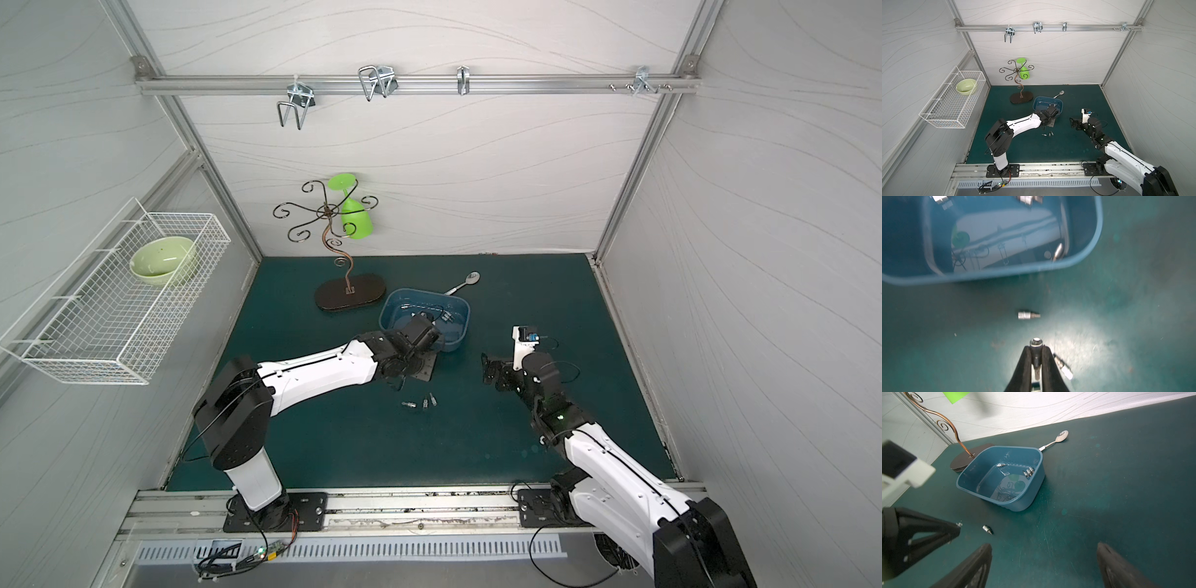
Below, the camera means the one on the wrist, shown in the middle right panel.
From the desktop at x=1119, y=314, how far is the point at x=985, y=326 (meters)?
0.208 m

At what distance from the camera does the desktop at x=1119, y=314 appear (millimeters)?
173 mm

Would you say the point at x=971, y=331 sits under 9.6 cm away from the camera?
nope

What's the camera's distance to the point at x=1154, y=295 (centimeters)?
17.7 cm

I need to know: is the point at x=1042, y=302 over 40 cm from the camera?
nope

